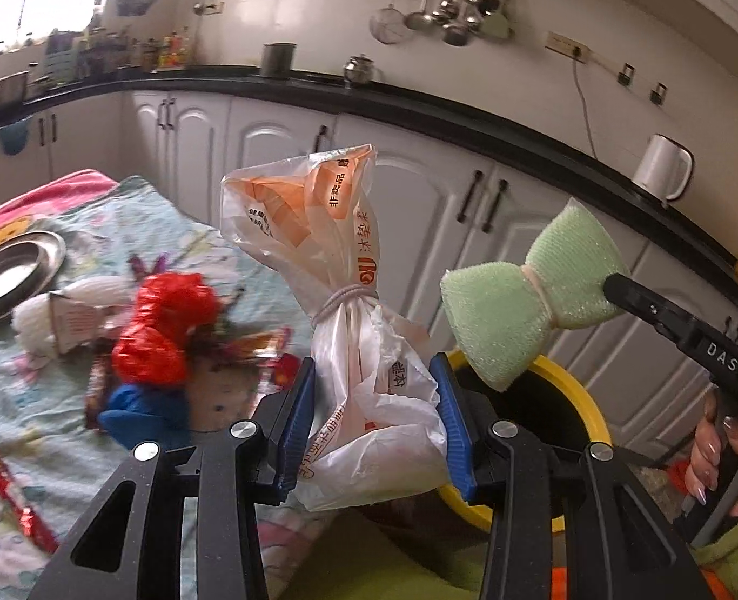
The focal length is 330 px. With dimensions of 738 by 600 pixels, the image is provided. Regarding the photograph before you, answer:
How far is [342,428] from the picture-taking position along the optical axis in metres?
0.10

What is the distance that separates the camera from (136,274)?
28.2cm

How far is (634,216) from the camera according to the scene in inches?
20.20

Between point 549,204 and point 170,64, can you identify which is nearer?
point 549,204

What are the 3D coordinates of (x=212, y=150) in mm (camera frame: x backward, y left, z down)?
(-953, 529, -501)

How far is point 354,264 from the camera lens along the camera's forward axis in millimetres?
129

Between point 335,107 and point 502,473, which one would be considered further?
point 335,107

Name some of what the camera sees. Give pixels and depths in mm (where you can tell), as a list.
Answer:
- metal plate [4,274]
- yellow-rimmed bin [582,393]: 387 mm
- blue scrap [144,415]: 173 mm
- red crumpled bag [166,323]: 224 mm
- red wrapper [14,496]
- cloth-covered table [4,377]

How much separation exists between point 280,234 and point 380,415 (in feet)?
0.26

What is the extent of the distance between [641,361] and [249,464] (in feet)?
3.13

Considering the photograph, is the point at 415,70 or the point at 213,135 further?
the point at 415,70

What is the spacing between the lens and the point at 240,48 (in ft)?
4.17

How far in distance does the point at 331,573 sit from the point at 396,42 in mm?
1462

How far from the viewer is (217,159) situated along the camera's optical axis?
3.147 feet

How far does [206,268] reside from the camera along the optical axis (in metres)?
0.35

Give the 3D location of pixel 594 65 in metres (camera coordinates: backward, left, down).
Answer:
(-0.734, -0.787, -0.806)

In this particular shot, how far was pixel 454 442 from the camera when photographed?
0.08 metres

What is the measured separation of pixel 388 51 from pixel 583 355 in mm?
1262
